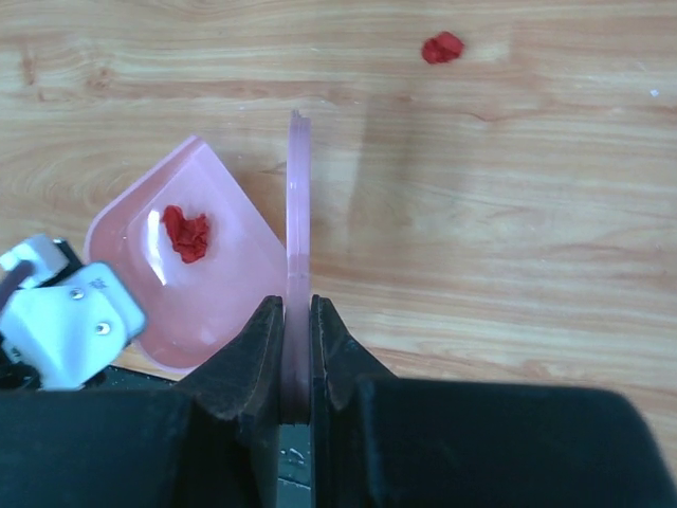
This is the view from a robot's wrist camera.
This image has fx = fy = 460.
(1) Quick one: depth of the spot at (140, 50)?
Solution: 0.386 meters.
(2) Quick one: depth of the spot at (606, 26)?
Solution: 0.308 meters.
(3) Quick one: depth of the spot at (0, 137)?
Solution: 0.433 meters.
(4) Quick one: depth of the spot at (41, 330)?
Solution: 0.187 meters.
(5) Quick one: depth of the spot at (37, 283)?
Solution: 0.183 meters.
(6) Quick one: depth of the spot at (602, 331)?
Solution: 0.329 meters.
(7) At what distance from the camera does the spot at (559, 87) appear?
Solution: Estimated at 0.318 meters.
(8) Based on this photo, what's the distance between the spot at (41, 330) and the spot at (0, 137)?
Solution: 0.363 meters
